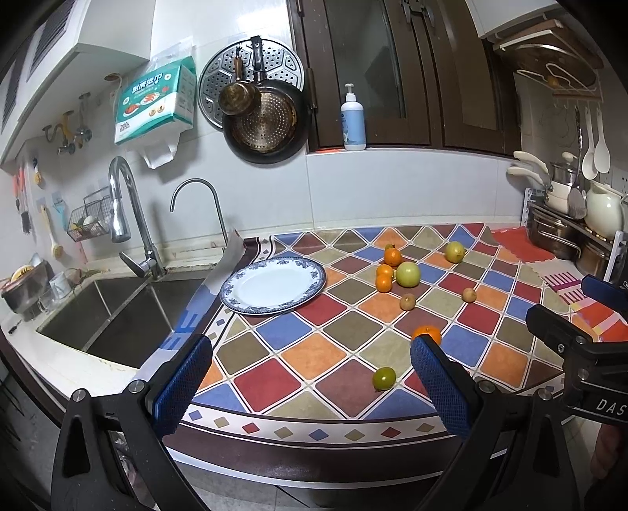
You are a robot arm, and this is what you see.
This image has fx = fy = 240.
### What's the z-distance of the blue-rimmed plate located at (274,285) from the camera?
Approx. 479 millimeters.

### Tell me how far into the scene pixel (448,126) sits, measured from the camera.
Approx. 537 millimeters.

### Distance of pixel (497,160) from the lens?
Approx. 506 millimeters.

### Estimate the real-world distance between the sink located at (117,310) and the blue-rimmed plate located at (274,285).
Approx. 448 millimeters.

### Find the real distance, not the image one, between pixel (414,113) and pixel (260,348).
Approx. 692 millimeters.

### At what distance from the camera does the sink located at (117,310) appear?
Approx. 480 millimeters.

### Which one is more distant from the lens: pixel (392,133) or pixel (165,429)?
Pixel (392,133).

### When you look at this photo, can you tell me which of the two, pixel (414,113) or pixel (260,348), is positioned farther away from the camera that took it?
Pixel (414,113).

